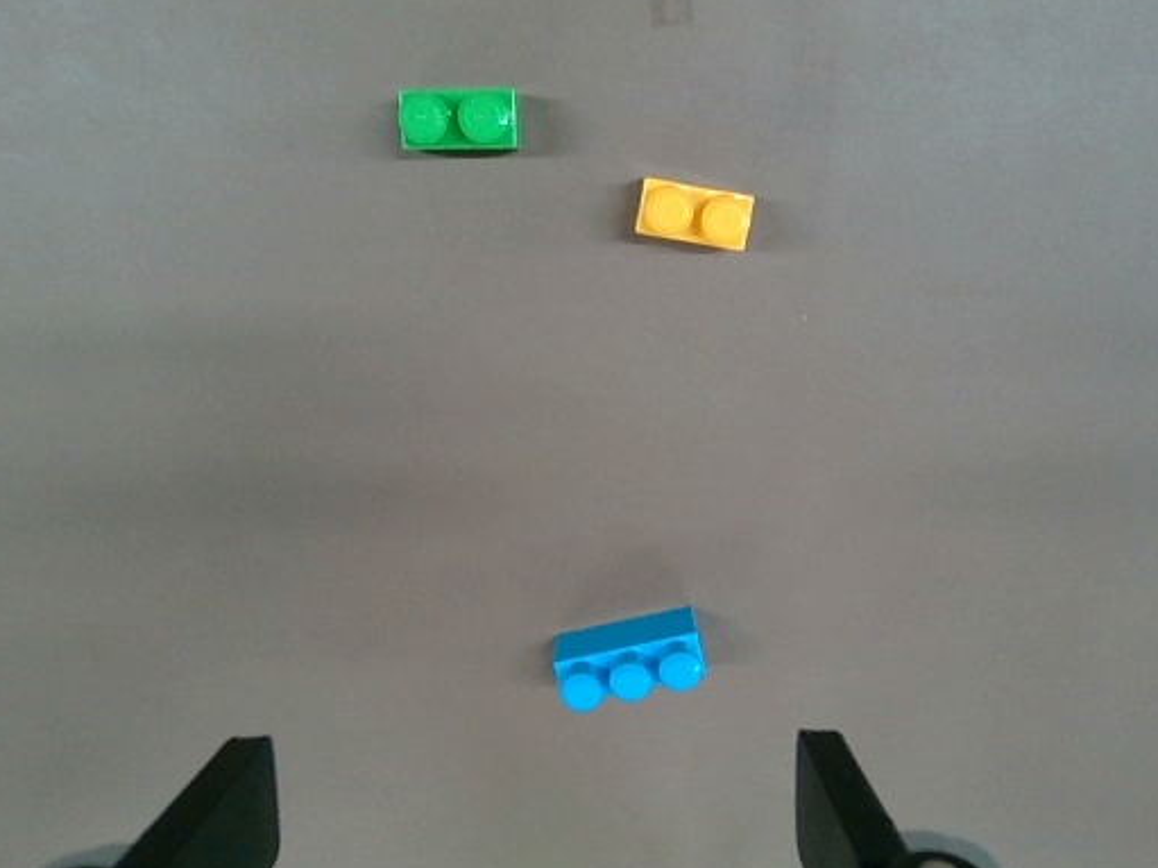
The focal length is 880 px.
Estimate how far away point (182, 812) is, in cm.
12.3
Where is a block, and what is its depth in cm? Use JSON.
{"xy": [622, 658], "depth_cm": 55.5}
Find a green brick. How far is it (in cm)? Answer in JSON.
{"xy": [440, 118], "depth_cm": 46.1}
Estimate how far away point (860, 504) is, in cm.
56.9
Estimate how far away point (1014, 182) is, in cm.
51.8
